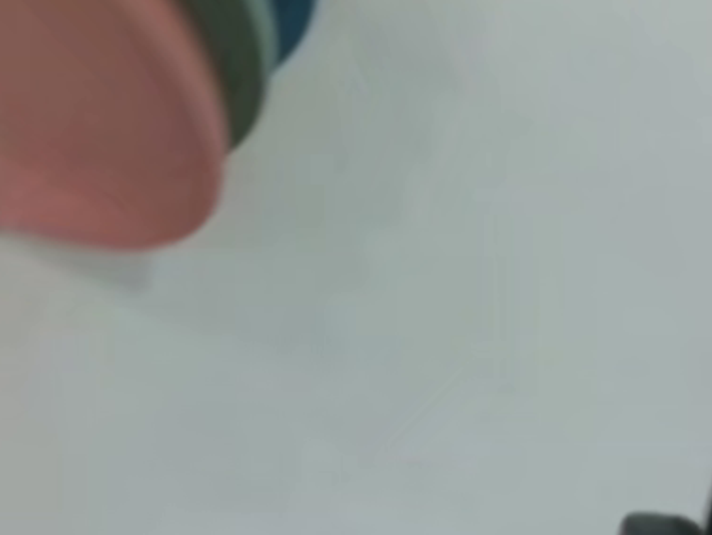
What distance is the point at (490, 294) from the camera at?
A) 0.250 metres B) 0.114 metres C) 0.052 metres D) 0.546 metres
D)
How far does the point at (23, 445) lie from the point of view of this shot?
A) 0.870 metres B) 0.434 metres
B)
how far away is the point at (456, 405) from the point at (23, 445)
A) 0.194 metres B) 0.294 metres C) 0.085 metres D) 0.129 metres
A)
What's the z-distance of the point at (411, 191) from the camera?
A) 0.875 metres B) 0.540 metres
B)
